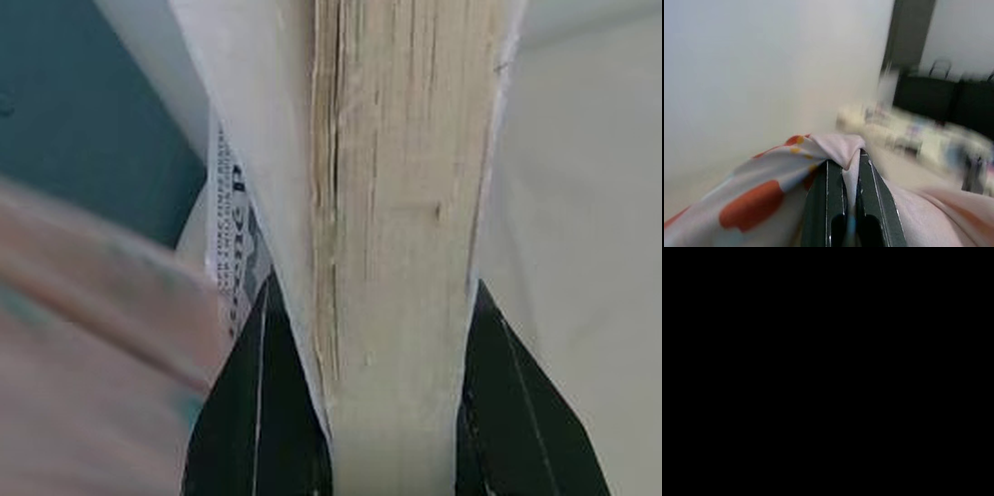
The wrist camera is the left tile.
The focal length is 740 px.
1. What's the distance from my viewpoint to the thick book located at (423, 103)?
66 mm.
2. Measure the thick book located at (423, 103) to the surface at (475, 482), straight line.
34 mm.
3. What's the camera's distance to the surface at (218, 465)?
66 mm.
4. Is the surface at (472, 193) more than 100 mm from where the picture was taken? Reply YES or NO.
NO.
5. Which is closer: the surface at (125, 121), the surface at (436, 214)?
The surface at (436, 214).
